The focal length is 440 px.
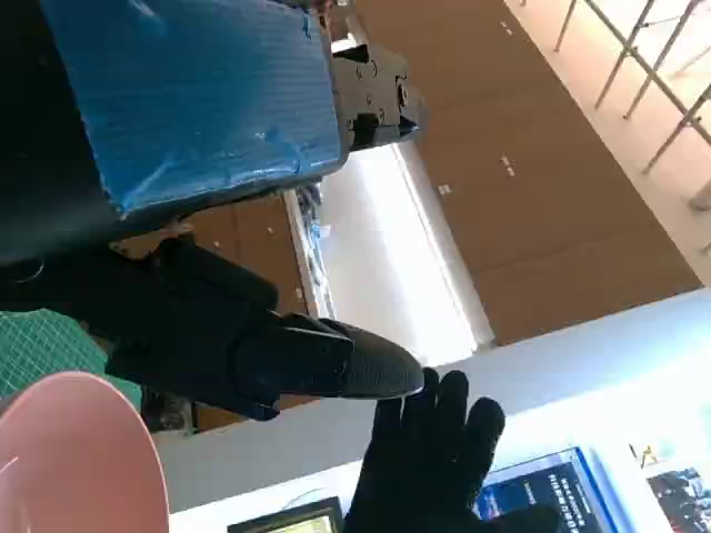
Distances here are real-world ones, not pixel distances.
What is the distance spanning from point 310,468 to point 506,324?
102.9 centimetres

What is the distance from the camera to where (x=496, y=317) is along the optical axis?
1691 millimetres

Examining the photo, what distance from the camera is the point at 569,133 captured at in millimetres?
2061

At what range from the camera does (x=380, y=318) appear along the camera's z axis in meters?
2.012

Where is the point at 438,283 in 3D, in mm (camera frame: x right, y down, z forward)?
(396, 68, 2054)

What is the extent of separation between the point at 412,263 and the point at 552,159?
0.805m

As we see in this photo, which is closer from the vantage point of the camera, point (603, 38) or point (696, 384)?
point (696, 384)

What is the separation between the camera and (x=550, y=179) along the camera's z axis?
1954 millimetres

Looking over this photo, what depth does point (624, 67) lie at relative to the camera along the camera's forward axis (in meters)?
2.659

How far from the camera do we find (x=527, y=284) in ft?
5.674

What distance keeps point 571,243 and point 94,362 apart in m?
1.772

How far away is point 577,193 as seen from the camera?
189.6cm

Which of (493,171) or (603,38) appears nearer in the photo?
(493,171)

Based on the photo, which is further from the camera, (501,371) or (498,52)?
(498,52)

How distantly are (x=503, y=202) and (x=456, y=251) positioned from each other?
31.0 cm

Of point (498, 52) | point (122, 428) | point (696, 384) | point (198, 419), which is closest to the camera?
point (122, 428)

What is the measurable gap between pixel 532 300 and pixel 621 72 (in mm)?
1891

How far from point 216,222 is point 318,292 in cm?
64.0

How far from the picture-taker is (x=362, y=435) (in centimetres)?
94.2

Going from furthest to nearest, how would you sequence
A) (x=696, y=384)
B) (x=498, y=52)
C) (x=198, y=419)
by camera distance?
(x=498, y=52) > (x=198, y=419) > (x=696, y=384)

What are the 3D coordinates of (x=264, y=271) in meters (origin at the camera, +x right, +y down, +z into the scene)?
(-0.401, 0.010, 1.963)

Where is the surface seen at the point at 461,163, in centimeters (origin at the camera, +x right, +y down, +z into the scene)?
(51.4, -50.5, 208.1)

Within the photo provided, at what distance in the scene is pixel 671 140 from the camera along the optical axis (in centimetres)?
232.2
